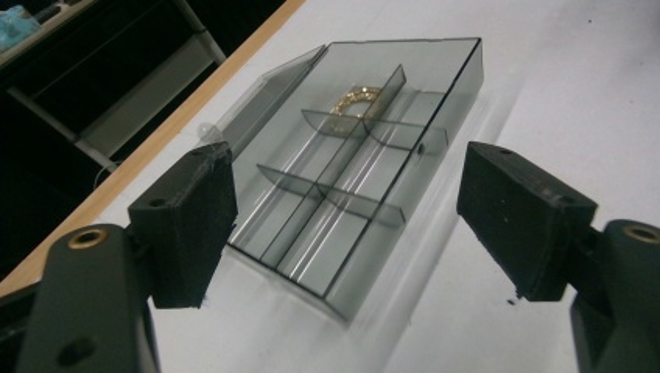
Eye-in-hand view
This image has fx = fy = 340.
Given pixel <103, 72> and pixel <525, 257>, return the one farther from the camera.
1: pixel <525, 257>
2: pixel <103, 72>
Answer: 2: pixel <103, 72>
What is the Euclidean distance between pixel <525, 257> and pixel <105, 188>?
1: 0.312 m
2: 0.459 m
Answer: 2: 0.459 m
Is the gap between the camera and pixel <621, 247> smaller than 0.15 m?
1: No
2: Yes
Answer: 2: Yes
